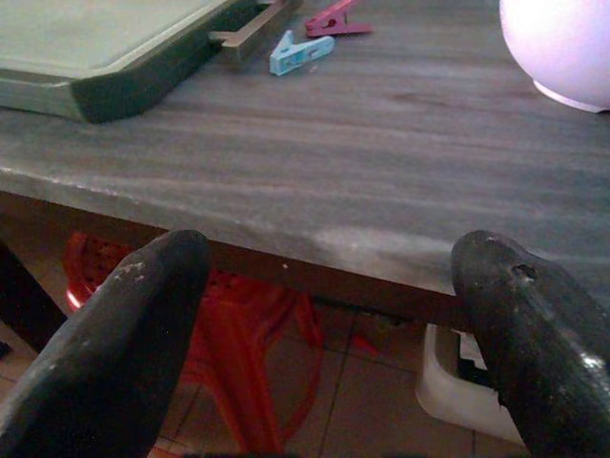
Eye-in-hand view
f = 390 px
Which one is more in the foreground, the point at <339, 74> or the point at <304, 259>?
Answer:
point at <304, 259>
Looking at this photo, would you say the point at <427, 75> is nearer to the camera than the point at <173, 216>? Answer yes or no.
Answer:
No.
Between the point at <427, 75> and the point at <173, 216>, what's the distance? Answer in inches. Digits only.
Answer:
6.7
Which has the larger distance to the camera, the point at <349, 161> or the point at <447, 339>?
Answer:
point at <447, 339>
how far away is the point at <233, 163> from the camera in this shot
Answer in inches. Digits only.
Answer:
6.8
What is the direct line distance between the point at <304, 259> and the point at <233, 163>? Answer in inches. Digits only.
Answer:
2.2
